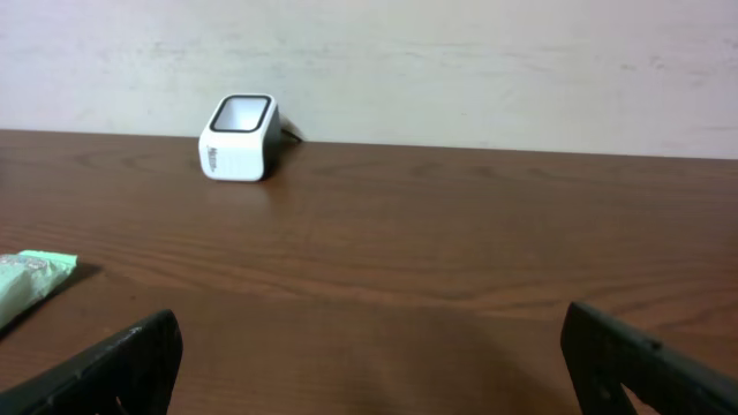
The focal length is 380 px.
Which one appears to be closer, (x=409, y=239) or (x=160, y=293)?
(x=160, y=293)

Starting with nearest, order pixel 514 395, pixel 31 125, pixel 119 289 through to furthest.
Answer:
pixel 514 395 < pixel 119 289 < pixel 31 125

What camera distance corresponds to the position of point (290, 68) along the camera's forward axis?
1.798ft

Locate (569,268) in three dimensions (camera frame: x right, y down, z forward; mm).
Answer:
(189, 58, 346)

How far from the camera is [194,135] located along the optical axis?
624 mm

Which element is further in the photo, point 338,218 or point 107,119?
point 107,119

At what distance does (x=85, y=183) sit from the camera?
19.42 inches

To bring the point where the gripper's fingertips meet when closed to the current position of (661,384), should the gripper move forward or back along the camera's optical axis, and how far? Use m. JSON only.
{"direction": "back", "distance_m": 0.030}

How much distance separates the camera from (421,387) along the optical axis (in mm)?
248

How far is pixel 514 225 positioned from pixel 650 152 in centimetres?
31.6

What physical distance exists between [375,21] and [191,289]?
0.402 metres

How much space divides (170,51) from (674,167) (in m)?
0.746

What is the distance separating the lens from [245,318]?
0.300m

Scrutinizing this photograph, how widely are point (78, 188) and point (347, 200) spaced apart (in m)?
0.355

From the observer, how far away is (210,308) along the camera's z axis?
31.0cm

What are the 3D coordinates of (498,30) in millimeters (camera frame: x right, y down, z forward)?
(176, -232, 491)

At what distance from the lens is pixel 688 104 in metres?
0.511

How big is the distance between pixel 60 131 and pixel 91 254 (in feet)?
1.382

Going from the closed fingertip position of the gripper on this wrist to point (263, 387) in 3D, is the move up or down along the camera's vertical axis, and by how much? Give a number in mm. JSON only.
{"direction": "down", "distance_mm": 87}

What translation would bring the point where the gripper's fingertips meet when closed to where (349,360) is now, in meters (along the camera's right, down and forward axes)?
(-0.011, 0.075, 0.172)

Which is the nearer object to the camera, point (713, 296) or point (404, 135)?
point (713, 296)

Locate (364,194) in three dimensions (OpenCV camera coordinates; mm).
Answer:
(-1, -14, 463)

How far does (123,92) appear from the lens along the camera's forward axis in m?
0.599

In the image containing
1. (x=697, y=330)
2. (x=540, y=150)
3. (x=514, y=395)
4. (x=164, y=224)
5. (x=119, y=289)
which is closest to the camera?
(x=514, y=395)

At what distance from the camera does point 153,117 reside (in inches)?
24.23

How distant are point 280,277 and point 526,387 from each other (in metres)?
0.214

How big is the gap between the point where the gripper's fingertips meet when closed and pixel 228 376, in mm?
205
